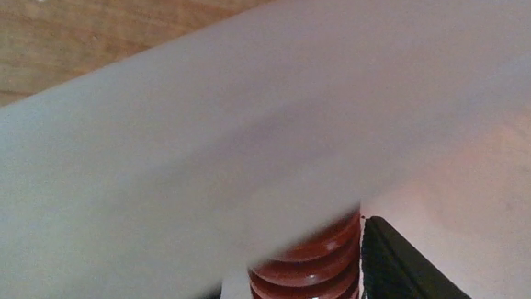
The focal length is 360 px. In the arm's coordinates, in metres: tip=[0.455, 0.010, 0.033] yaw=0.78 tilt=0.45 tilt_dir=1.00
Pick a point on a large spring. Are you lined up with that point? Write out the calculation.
Large spring: pixel (308, 283)
Spot straight below the gripper: (294, 234)
Error right in the image ≈ -0.002 m
Error up in the image ≈ -0.004 m
Image right, in the arm's axes = (cos(yaw), sin(yaw)) = (cos(0.78), sin(0.78)) = (0.711, 0.703)
Image up, in the arm's axes = (-sin(yaw), cos(yaw)) = (-0.703, 0.711)
Move = error right × image right + error up × image up = -0.002 × (0.711, 0.703) + (-0.004) × (-0.703, 0.711) = (0.001, -0.004) m
Goal = tip + move = (0.455, 0.010) + (0.001, -0.004) = (0.456, 0.006) m
Length of the move = √(0.001² + (-0.004)²) = 0.004 m
Lined up (within 0.02 m)? 0.004 < 0.02, so yes
